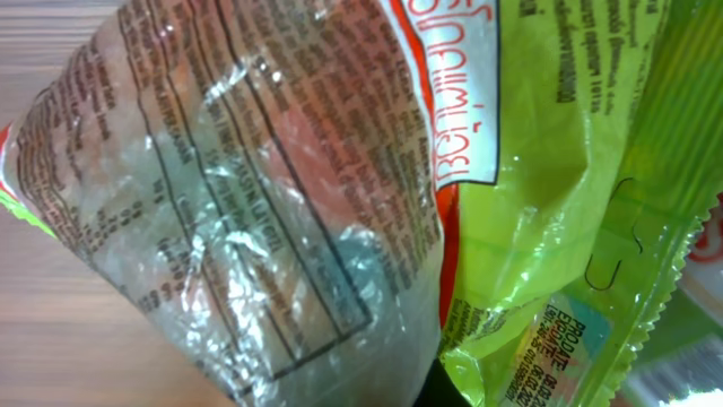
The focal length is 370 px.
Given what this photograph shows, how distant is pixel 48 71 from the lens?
120 millimetres

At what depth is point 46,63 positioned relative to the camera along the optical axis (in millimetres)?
119

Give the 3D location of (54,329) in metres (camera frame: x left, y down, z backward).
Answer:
(0.158, 0.064, -0.186)

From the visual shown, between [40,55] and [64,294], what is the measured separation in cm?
11.3

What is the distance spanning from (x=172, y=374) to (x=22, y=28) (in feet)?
0.589

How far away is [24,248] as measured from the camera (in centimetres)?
15.8

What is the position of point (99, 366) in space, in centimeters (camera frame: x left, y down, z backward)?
(14.7, 9.1, -20.3)

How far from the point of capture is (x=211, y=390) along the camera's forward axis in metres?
0.217

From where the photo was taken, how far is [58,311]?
17.9cm

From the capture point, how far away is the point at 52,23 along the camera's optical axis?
0.370 ft

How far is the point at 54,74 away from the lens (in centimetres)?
12.0

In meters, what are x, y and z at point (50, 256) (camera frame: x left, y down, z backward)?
(0.138, 0.023, -0.161)

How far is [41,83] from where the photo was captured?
0.122 meters

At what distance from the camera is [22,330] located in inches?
7.34

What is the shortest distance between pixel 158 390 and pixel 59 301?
0.263 feet

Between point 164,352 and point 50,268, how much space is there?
6.9 centimetres
